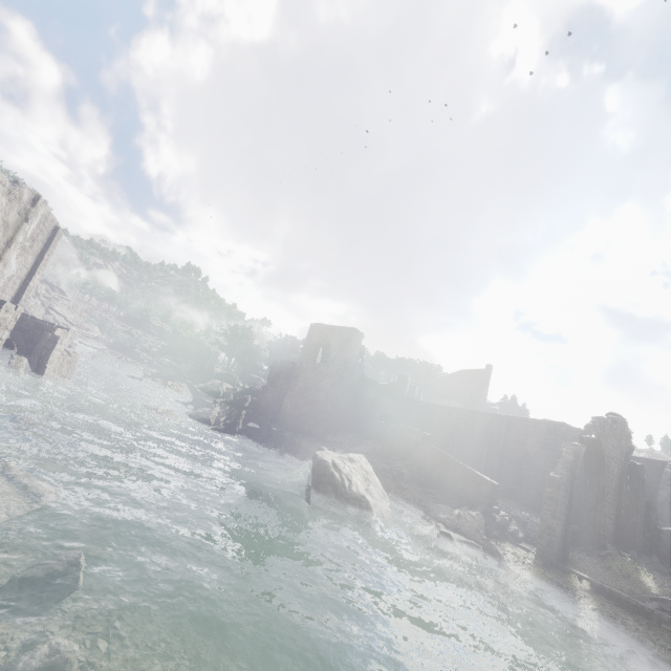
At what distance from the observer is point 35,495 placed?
842 cm

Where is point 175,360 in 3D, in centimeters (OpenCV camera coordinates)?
(-3288, 507, 6900)

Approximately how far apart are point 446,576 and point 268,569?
682 centimetres

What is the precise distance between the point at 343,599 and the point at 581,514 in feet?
50.2

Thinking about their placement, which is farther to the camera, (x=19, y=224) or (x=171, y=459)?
(x=19, y=224)

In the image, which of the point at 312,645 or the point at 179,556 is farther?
the point at 179,556

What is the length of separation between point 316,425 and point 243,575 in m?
22.0

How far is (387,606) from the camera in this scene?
34.8ft

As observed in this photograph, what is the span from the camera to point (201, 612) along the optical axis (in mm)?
7660

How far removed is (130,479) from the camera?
43.2 feet

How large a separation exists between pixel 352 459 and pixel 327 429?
14141 millimetres

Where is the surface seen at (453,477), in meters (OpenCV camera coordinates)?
(7.62, 9.18, 21.67)

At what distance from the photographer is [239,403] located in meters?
38.9

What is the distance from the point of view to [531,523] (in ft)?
65.6

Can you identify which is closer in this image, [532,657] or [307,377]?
[532,657]

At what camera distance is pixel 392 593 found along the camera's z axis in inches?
443

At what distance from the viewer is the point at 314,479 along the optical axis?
49.9ft

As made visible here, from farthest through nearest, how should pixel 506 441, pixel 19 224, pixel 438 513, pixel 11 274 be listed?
pixel 506 441
pixel 11 274
pixel 19 224
pixel 438 513

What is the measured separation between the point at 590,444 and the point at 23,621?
75.1 ft

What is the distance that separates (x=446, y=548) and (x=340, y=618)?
23.2 ft

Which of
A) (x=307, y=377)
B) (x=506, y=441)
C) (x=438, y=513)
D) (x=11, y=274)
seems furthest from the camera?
(x=307, y=377)

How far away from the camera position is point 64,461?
39.0ft

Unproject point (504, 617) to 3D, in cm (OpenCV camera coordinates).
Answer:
(540, 897, 1070)
